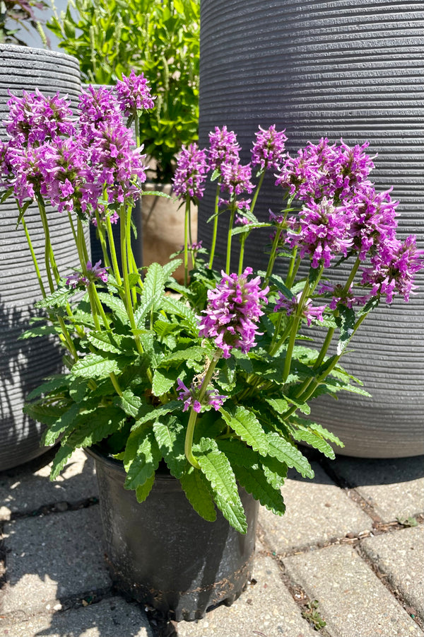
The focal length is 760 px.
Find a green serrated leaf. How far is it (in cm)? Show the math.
Location: (222, 483)
Edges: (203, 438), (243, 533)
Size in pixels = √((243 − 203)² + (533 − 438)²) = 103 px
Physical size ≈ 11.7 cm
Distance = focal length × physical size ÷ size in pixels = 760 × 11.7 ÷ 103 = 86.3 cm
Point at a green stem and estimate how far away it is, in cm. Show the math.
Location: (193, 413)
Edges: (188, 460), (218, 349)
Size in pixels = √((218 − 188)² + (460 − 349)²) = 115 px
Physical size ≈ 12.4 cm
Distance = focal length × physical size ÷ size in pixels = 760 × 12.4 ÷ 115 = 81.9 cm
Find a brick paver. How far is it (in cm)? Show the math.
Location: (311, 514)
Edges: (261, 525), (355, 504)
Size in pixels = √((355 − 261)² + (525 − 504)²) = 96 px
Physical size ≈ 15.2 cm
Distance = focal length × physical size ÷ size in pixels = 760 × 15.2 ÷ 96 = 120.3 cm
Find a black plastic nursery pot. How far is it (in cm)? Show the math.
Location: (171, 545)
Edges: (86, 450), (239, 594)
Size in pixels = √((239 − 86)² + (594 − 450)²) = 210 px
Physical size ≈ 27.5 cm
Distance = focal length × physical size ÷ size in pixels = 760 × 27.5 ÷ 210 = 99.5 cm
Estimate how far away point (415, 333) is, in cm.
111.4
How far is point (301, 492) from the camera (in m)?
1.241
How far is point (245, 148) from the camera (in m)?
1.139
